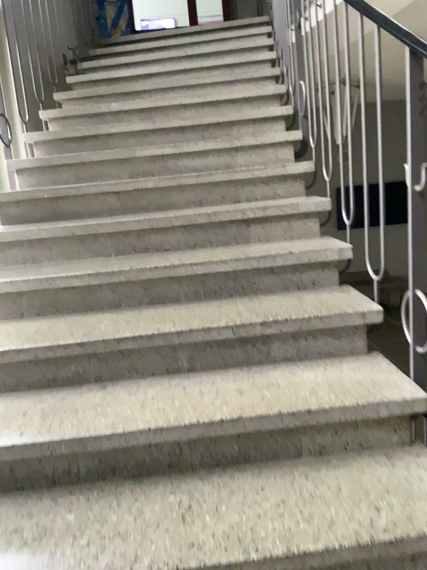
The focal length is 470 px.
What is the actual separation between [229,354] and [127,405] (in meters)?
0.36

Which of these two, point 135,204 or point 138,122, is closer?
point 135,204

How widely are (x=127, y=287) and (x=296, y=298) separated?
0.64 meters

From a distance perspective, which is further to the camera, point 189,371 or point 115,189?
point 115,189

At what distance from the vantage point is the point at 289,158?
257 centimetres

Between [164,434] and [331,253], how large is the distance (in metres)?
0.95

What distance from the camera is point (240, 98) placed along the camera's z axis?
10.5ft

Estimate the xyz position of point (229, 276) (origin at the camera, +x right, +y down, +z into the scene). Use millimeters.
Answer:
(64, -10, 1821)

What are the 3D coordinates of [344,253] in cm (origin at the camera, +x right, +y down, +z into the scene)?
(51, -10, 184)

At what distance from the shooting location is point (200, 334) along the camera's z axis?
1.53m

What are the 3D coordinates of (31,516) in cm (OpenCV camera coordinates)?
(-45, 59, 119)

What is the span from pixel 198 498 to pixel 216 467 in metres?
0.12

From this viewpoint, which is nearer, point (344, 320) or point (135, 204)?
point (344, 320)

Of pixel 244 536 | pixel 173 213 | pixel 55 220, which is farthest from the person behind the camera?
pixel 55 220

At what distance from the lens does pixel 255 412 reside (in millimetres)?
1282

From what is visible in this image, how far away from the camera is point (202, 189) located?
7.69 ft

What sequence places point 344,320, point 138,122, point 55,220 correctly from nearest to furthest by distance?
point 344,320, point 55,220, point 138,122

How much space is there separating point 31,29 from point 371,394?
9.82 ft

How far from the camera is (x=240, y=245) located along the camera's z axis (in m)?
1.97

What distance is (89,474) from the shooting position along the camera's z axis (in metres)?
1.29

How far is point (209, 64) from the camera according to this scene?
3695 millimetres

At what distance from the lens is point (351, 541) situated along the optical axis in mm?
1014

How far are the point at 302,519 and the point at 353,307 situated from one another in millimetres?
724
